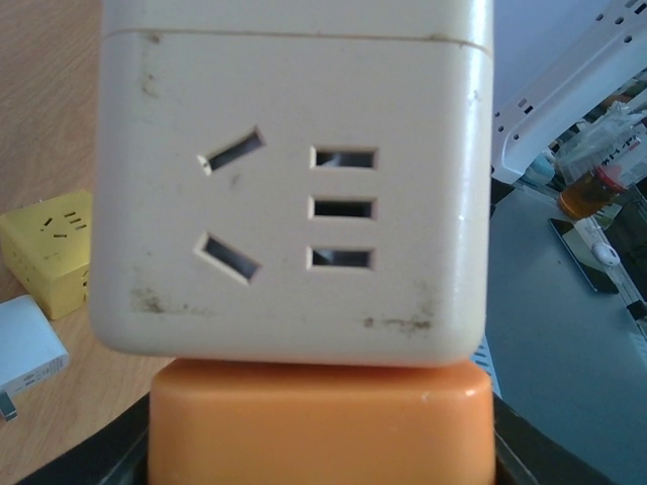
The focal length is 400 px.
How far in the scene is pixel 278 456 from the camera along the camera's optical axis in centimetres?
5.6

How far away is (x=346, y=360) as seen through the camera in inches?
2.16

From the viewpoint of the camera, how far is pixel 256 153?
0.053m

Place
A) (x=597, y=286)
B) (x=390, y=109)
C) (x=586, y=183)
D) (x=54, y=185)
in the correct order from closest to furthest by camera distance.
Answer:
(x=390, y=109) → (x=54, y=185) → (x=597, y=286) → (x=586, y=183)

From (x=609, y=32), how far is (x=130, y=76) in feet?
1.357

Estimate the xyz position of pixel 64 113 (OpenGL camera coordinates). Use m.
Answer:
(-0.263, 0.129, -0.403)

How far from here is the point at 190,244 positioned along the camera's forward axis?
0.053m

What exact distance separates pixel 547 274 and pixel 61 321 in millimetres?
670

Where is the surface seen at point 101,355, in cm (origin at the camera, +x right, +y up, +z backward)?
(-15.8, -8.4, -28.4)

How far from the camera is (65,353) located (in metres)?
0.254

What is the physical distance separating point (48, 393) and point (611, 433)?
595mm

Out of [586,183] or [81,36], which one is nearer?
[81,36]

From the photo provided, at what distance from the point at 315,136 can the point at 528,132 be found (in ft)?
1.301

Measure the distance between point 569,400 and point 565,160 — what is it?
26.69 inches

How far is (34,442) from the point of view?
0.787 feet

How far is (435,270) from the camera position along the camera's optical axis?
0.052 metres

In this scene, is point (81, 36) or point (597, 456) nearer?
point (597, 456)

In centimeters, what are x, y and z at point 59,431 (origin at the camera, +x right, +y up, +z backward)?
(-16.5, -12.2, -24.8)

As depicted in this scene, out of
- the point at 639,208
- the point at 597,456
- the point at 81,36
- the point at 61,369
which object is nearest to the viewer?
the point at 61,369

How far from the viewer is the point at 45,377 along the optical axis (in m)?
0.259

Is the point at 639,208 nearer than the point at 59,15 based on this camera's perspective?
No

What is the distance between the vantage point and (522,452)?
0.201 ft

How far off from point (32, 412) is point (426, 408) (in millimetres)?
288
